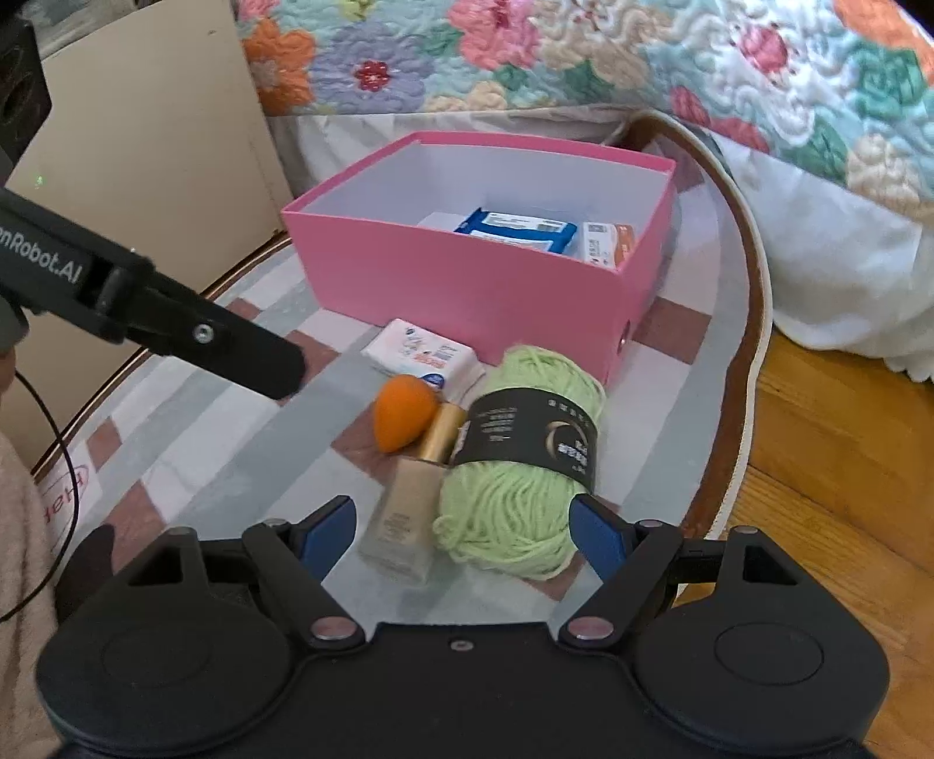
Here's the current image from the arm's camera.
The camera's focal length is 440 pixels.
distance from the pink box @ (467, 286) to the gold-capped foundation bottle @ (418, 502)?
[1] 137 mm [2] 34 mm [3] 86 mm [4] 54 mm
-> [1] 137 mm
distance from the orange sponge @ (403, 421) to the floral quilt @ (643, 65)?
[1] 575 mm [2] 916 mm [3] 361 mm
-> [3] 361 mm
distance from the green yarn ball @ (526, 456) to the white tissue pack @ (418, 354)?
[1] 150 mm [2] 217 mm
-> [1] 150 mm
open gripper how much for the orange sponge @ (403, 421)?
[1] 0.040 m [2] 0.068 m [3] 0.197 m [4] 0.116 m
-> [1] 0.040 m
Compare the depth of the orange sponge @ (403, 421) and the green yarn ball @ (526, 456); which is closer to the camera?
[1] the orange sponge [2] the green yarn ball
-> [2] the green yarn ball
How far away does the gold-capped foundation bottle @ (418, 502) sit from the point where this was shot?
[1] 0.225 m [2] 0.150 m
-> [1] 0.225 m
